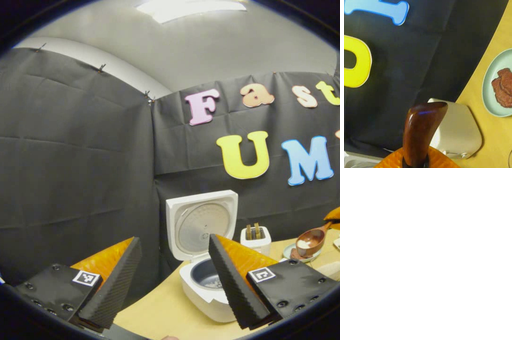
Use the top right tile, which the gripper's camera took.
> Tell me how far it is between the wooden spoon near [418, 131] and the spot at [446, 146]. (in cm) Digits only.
32
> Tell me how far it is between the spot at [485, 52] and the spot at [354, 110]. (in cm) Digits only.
73
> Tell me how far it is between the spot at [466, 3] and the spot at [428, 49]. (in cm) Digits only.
27
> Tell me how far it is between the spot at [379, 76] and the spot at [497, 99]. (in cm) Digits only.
50
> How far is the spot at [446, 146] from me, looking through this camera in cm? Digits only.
37
